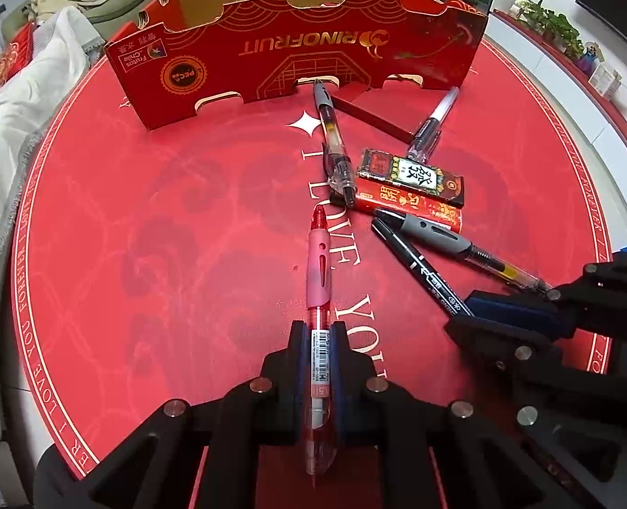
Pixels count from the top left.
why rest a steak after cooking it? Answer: so it keeps its juices
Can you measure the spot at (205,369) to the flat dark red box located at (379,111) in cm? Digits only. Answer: 19.2
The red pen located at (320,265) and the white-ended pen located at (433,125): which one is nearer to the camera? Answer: red pen
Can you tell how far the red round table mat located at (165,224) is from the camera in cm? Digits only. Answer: 14.9
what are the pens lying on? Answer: a round red tabletop covering
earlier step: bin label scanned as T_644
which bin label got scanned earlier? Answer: T_644
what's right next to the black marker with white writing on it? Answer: A pen with a grey grip is lying right next to it.
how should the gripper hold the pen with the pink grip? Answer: Close the jaws gently around the middle of the barrel so it doesn't slip or crack.
